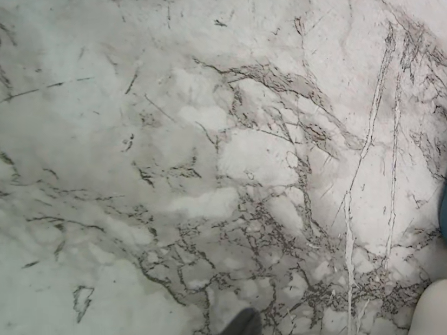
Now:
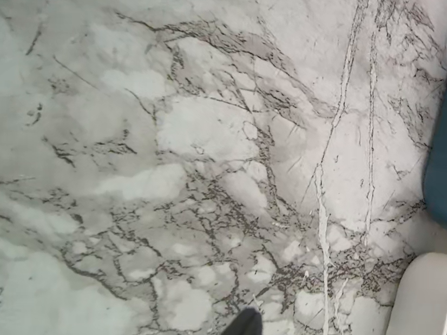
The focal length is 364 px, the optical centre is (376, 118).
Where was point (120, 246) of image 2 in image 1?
[183, 258]
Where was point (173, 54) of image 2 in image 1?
[234, 93]
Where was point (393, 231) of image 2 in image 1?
[411, 257]
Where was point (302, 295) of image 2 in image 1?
[328, 312]
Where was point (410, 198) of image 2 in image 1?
[427, 226]
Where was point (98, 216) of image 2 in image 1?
[168, 231]
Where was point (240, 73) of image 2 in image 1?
[286, 109]
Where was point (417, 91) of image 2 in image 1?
[436, 126]
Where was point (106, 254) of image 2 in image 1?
[172, 264]
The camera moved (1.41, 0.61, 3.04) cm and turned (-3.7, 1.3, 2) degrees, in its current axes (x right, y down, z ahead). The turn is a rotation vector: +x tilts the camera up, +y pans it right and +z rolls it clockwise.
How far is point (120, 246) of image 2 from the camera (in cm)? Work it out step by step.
In image 1: (183, 258)
Lens distortion: small, but non-square pixels can throw off triangulation
Estimated depth ≈ 18.0 cm
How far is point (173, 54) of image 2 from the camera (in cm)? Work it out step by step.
In image 1: (234, 93)
Lens distortion: small
Corrected for the turn = (234, 93) rotated by (3.7, -1.3, -2) degrees = (222, 74)
Shift in x = 222 − 173 = 49 px
Pixels from centre = 222 − 376 = -154 px
Depth = (focal length × move right − pixels from centre × move ahead) ÷ shift = (364 × 1.41 − (-154) × 3.04) ÷ 49 = (513.24 − (-468.16)) ÷ 49 = 981.4 ÷ 49 = 20.0 cm
